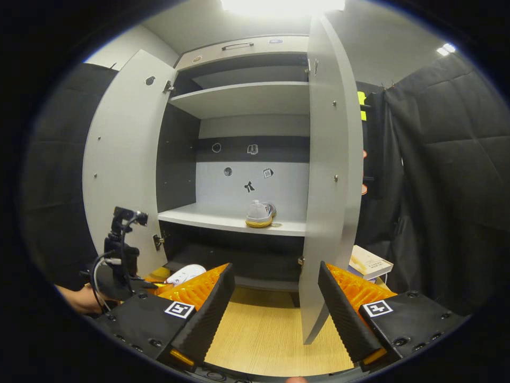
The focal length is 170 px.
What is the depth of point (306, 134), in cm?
63.8
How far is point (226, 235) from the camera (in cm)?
68.8
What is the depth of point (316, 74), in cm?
25.2
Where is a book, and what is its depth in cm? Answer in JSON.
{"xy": [371, 266], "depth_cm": 54.9}
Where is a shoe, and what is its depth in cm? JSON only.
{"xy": [262, 209], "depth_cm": 41.7}
